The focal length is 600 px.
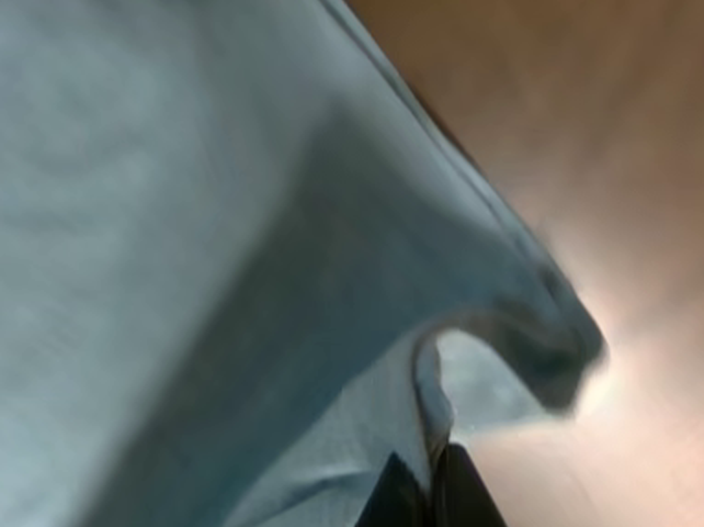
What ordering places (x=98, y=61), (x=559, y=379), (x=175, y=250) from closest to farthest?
(x=98, y=61) < (x=175, y=250) < (x=559, y=379)

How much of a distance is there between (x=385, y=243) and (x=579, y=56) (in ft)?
0.238

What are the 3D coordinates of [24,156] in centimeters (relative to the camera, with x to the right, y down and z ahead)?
(-8.2, -2.7, 16.1)

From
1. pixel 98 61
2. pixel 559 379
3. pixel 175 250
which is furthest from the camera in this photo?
pixel 559 379

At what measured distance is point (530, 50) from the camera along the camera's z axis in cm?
15.1

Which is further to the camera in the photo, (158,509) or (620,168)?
(158,509)

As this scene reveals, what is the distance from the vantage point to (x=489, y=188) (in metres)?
0.165

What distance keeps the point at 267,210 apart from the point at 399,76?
0.166 feet

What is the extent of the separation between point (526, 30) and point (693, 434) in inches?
6.22

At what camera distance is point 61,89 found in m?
0.154

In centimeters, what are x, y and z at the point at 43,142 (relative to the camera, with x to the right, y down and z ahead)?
(-7.6, -3.0, 16.0)

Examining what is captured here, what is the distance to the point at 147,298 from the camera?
178 millimetres

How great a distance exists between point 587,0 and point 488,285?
82 mm

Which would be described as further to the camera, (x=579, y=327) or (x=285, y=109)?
(x=579, y=327)

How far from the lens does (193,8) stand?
0.147 m

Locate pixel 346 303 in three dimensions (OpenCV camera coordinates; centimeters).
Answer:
(-0.1, 1.2, 17.8)

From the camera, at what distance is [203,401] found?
0.191 m

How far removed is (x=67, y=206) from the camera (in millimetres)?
166

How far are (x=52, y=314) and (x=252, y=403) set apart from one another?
62 mm

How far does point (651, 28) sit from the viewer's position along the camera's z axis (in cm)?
14.8

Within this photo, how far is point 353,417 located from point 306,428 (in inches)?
0.63

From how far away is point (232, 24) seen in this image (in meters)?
0.148
